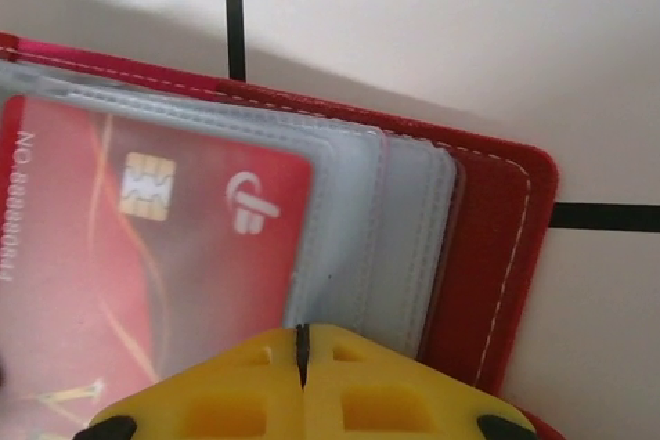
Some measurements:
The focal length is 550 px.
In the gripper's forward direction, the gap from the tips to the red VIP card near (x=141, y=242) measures 0.9 centimeters.
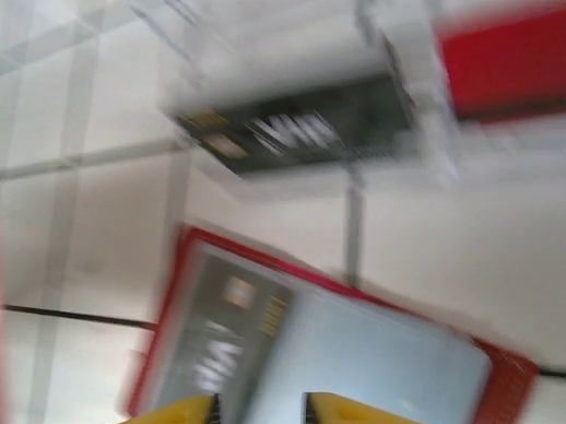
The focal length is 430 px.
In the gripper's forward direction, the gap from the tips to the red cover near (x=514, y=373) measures 4.0 centimeters.
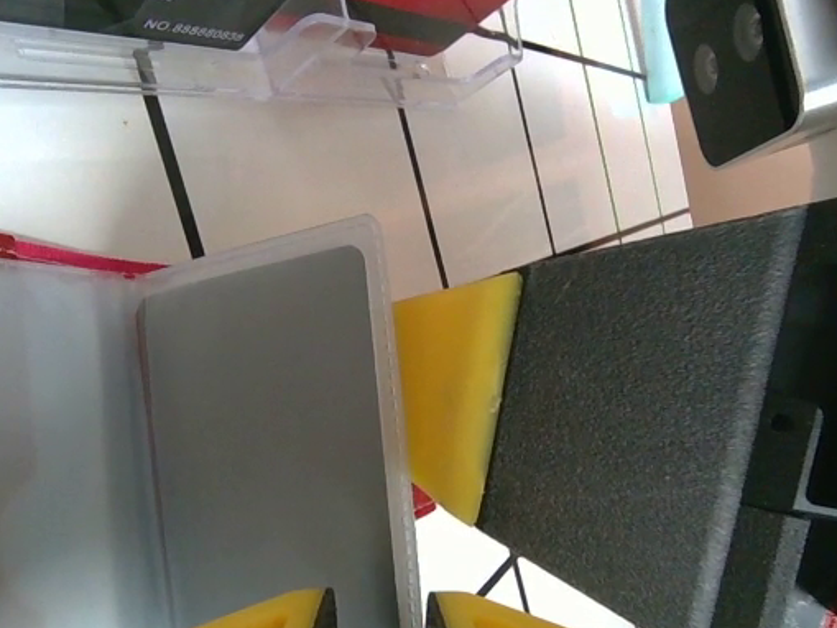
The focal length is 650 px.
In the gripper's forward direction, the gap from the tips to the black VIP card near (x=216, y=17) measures 9.3 centimeters.
